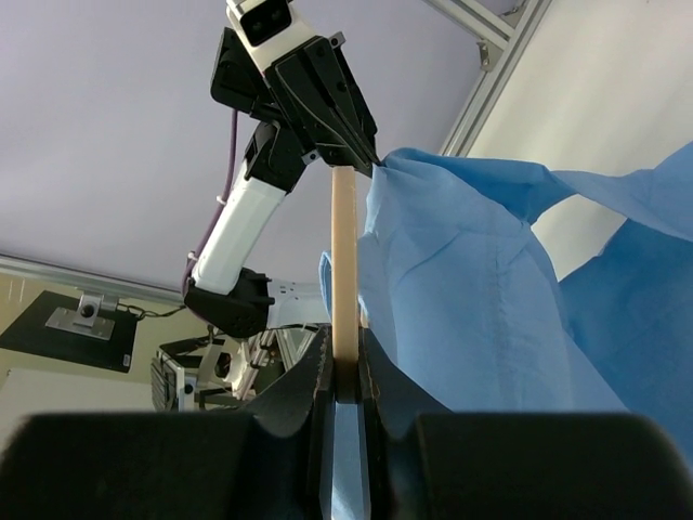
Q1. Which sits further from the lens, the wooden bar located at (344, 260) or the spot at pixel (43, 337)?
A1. The farther one is the spot at pixel (43, 337).

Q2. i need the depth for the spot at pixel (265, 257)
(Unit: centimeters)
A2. Maybe 95.9 cm.

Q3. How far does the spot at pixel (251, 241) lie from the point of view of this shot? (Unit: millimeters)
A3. Maybe 560 mm.

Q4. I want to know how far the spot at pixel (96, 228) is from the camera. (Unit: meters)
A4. The spot at pixel (96, 228) sits about 0.829 m away.

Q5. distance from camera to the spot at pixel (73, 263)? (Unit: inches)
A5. About 33.4 in.

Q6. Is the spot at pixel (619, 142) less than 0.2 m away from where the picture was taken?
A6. no

